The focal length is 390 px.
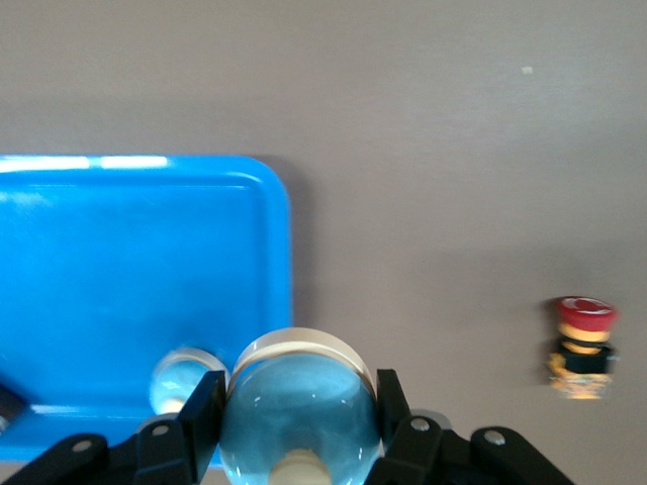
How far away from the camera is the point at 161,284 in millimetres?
331

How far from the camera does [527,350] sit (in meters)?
0.336

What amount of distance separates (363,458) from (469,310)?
227 mm

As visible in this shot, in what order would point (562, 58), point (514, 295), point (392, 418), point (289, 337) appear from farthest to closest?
point (514, 295) → point (562, 58) → point (289, 337) → point (392, 418)

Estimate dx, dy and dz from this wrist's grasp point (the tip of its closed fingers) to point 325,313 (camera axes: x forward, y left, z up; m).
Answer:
(0.172, -0.010, 0.000)

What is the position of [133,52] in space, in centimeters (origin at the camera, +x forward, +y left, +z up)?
(29.3, 14.5, 14.5)

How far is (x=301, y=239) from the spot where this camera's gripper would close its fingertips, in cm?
17.0

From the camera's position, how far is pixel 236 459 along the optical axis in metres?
0.130

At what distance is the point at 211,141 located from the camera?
30.6cm

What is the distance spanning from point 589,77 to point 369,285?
0.746 feet

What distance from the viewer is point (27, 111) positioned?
30.5 centimetres

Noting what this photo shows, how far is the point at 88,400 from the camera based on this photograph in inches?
14.19

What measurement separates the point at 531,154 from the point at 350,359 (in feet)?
0.789

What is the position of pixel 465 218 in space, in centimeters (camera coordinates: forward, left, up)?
(31.3, -11.2, 2.0)

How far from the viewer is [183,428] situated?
11.6 centimetres

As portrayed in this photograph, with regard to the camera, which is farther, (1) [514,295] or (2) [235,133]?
(1) [514,295]

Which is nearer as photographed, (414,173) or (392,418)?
(392,418)

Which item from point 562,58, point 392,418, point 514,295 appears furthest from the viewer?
point 514,295

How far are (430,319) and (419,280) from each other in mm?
37

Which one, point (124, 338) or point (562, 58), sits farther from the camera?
point (124, 338)

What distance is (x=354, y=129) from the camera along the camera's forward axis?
30.0 centimetres

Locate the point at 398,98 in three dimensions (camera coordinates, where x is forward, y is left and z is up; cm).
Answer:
(29.4, -5.5, 11.0)

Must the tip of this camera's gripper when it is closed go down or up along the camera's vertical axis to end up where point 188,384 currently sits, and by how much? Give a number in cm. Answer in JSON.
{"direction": "down", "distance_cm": 5.4}

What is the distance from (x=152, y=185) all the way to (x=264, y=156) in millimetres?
93

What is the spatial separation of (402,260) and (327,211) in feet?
0.243

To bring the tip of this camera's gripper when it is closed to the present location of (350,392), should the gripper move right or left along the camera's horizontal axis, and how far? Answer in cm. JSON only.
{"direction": "right", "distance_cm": 1.9}

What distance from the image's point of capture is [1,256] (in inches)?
13.03
